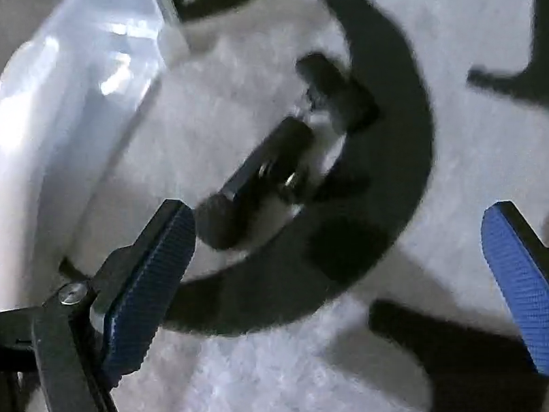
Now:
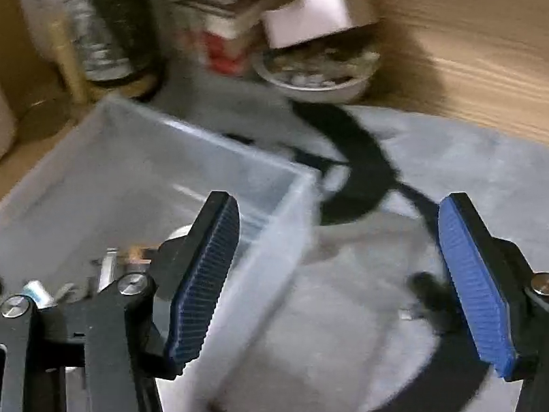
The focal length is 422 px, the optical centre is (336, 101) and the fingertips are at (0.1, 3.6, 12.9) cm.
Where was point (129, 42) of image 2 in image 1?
out of view
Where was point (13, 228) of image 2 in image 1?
out of view
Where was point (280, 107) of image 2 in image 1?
out of view
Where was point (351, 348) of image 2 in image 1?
[224, 161]
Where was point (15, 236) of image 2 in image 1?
out of view
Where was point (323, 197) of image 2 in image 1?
out of view
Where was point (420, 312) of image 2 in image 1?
[312, 103]
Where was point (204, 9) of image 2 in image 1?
out of view
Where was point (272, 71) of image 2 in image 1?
out of view
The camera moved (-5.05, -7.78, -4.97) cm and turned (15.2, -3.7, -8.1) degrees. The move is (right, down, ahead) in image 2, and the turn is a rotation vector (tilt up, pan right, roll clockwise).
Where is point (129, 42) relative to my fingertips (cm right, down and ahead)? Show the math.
Match in image 1: out of view, so can't triangulate
Estimated depth ≈ 30.0 cm
Right of the camera ≈ -16.3 cm
Down from the camera ≈ -4.6 cm
Offset = (right, down, depth) − fingertips = (-16.3, -4.6, 30.0) − (0.1, 3.6, 12.9) = (-16.4, -8.2, 17.1) cm
Is that point where the fingertips would close? no
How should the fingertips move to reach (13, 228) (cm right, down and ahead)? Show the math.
Match in image 1: out of view, so can't triangulate
Estimated depth ≈ 19.7 cm
Right of the camera ≈ -20.2 cm
Down from the camera ≈ 8.0 cm
Offset = (right, down, depth) − fingertips = (-20.2, 8.0, 19.7) − (0.1, 3.6, 12.9) = (-20.3, 4.4, 6.8) cm
Is that point where the fingertips would close? no
